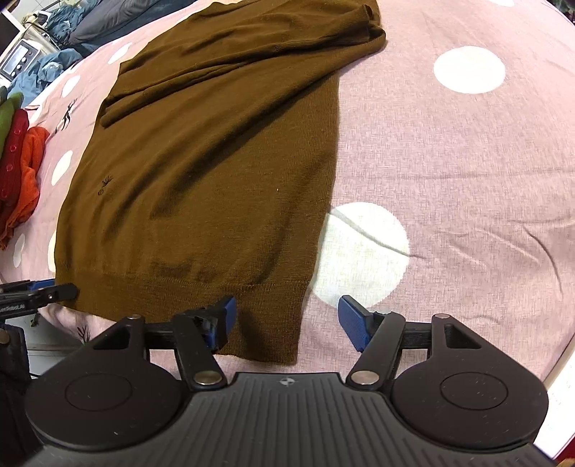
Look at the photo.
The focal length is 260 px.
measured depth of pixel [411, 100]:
6.9 inches.
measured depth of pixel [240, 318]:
6.7 inches.
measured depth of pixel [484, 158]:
5.5 inches.
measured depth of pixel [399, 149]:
6.6 inches.
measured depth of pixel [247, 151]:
8.4 inches.
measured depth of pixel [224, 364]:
6.7 inches.
